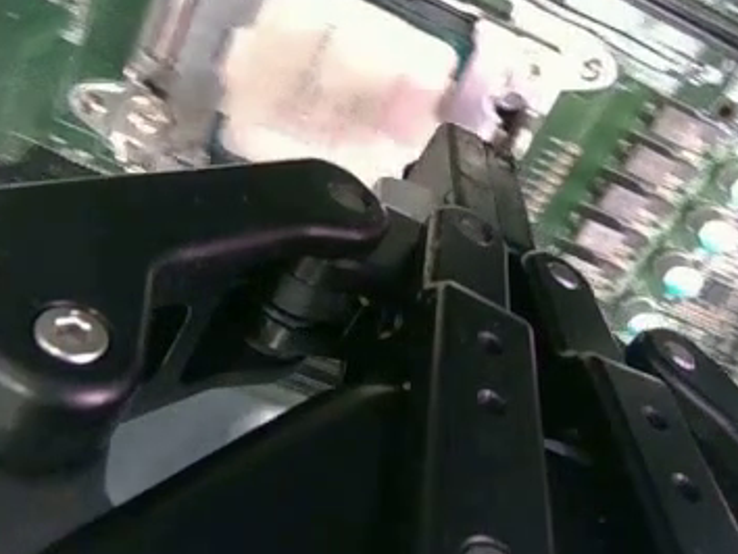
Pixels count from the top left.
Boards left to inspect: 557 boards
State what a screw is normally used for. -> A screw is used to fasten parts together.
Find the distance between the point at (7, 161) and the camera. (in centimeters) -> 19.2 cm
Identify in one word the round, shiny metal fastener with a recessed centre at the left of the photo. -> Screw
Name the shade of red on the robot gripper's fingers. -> They're black, not red.
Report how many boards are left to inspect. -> There are 557 boards left to inspect.
